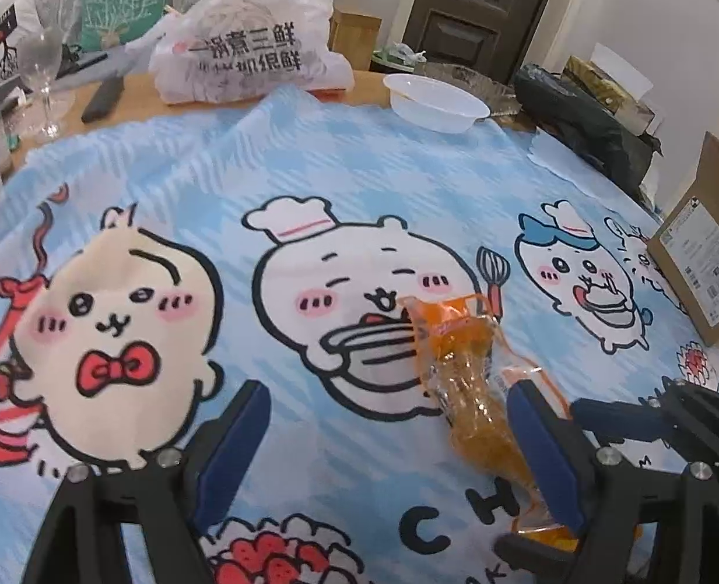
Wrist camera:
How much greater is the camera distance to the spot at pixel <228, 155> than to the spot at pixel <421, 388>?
0.079m

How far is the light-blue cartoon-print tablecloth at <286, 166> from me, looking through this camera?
0.281m

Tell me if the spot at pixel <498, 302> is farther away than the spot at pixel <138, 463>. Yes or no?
yes

